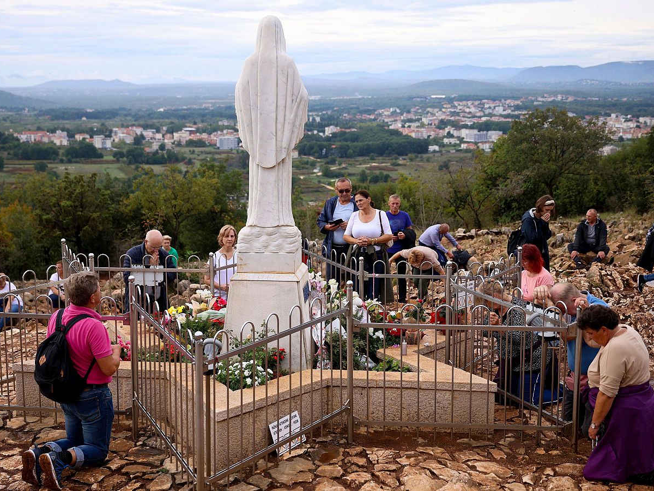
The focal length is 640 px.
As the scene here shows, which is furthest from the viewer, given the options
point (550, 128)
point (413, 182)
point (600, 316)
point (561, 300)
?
point (413, 182)

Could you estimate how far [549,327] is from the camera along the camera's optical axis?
5.02 m

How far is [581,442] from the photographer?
17.0ft

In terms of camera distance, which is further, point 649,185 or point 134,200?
point 134,200

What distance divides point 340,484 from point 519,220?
80.7 feet

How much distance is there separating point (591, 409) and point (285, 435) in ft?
7.50

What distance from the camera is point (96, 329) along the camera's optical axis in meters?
4.41

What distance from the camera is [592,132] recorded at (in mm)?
35201

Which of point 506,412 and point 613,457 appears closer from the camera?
point 613,457

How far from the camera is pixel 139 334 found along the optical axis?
563 centimetres

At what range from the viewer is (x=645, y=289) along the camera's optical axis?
10.7 m

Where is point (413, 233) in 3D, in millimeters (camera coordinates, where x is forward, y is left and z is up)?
(9468, -1261, 180)

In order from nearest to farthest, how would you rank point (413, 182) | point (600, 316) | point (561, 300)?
point (600, 316) → point (561, 300) → point (413, 182)

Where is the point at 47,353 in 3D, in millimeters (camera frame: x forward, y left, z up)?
(4377, 1926, -742)

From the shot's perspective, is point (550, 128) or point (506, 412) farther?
point (550, 128)

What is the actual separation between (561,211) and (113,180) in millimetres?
31206

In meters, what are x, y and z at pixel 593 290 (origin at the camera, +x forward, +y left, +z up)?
(10.76, -4.38, -0.74)

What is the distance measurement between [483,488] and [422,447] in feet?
2.69

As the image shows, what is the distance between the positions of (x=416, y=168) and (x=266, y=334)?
197 ft

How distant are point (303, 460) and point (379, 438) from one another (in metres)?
0.75

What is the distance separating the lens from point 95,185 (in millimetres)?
38442

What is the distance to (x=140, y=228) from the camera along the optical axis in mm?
39520

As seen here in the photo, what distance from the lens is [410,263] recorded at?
8744 millimetres
